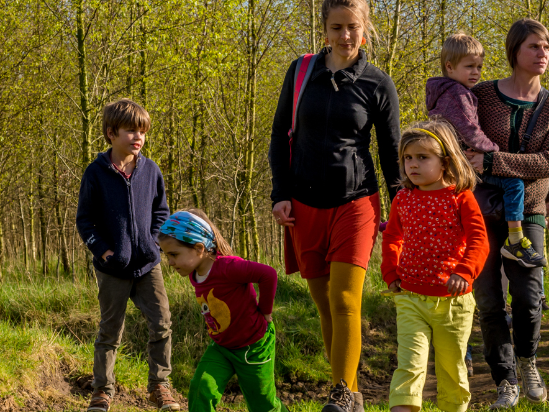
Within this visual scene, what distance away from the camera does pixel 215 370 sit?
4663 mm

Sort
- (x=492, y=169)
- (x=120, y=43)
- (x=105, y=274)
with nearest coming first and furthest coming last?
(x=492, y=169) → (x=105, y=274) → (x=120, y=43)

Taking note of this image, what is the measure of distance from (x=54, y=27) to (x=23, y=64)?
3812 mm

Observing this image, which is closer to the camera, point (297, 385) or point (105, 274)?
point (105, 274)

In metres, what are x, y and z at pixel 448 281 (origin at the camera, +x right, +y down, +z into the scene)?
(0.92, 0.40, 4.36)

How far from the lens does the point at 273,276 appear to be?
4.69 metres

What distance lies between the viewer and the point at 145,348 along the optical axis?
30.3 feet

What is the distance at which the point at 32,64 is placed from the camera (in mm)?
17564

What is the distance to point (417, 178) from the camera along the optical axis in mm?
4588

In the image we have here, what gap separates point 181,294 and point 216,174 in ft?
34.4

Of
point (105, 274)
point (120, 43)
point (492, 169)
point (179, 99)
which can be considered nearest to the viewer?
point (492, 169)

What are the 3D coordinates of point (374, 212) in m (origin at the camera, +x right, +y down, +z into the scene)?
(0.61, 0.04, 5.06)

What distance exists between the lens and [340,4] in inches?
190

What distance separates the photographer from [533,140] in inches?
210

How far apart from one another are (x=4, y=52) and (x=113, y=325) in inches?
431

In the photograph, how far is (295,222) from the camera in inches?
201

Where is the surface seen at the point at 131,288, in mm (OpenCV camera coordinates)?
(-1091, 640, 6795)

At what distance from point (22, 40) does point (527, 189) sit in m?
13.9

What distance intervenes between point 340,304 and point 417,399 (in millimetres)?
817

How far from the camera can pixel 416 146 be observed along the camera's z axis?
4.57 metres

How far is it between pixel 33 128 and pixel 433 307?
1623 centimetres

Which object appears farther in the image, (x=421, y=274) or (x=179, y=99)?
(x=179, y=99)

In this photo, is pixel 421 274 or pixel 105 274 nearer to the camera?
pixel 421 274
